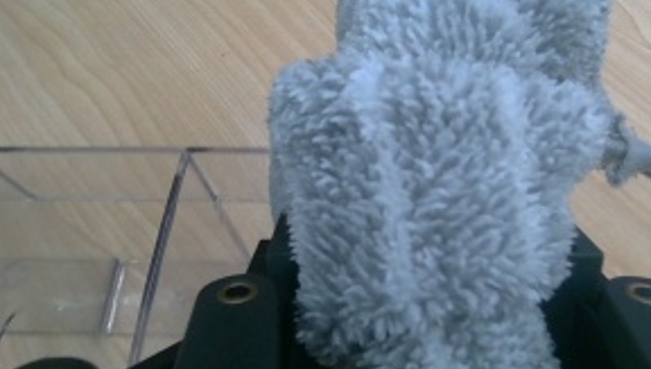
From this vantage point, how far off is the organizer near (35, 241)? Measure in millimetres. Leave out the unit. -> 308
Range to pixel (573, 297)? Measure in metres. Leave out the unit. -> 0.074
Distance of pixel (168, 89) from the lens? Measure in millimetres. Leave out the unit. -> 353
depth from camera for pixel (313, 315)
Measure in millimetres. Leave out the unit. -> 72
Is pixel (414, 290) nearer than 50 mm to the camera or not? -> no
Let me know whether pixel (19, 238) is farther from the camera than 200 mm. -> yes
